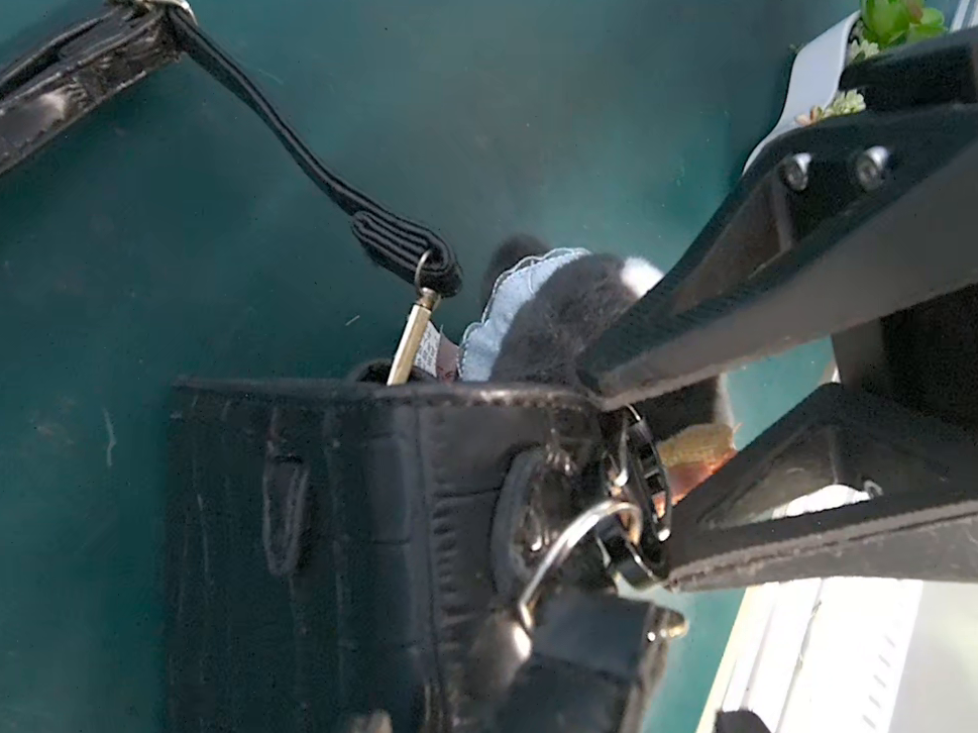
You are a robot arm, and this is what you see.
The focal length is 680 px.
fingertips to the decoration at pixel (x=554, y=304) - 4 in
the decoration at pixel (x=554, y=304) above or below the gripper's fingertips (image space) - above
